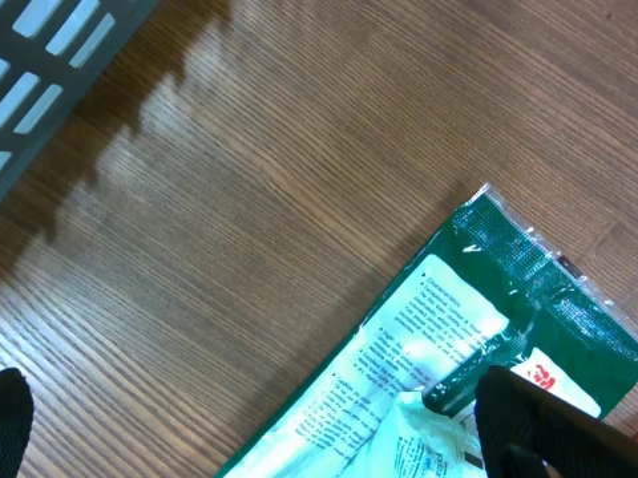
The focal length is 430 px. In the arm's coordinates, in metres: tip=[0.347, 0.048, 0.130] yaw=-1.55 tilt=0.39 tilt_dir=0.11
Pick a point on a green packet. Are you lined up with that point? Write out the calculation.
Green packet: at (489, 303)
Where the gripper would land: (265, 285)
Error right in the image ≈ 0.116 m
Error up in the image ≈ -0.006 m
Image right, in the arm's axes = (cos(yaw), sin(yaw)) = (cos(-1.55), sin(-1.55)) = (0.021, -1.000)
Image up, in the arm's axes = (-sin(yaw), cos(yaw)) = (1.000, 0.021)
Move = error right · image right + error up · image up = 0.116 · (0.021, -1.000) + (-0.006) · (1.000, 0.021) = (-0.004, -0.116) m
New position = tip + move = (0.347, 0.048) + (-0.004, -0.116) = (0.343, -0.068) m
Length of the move = √((-0.004)² + (-0.116)²) = 0.116 m
Lined up (within 0.02 m)? 0.116 ≥ 0.02, so no
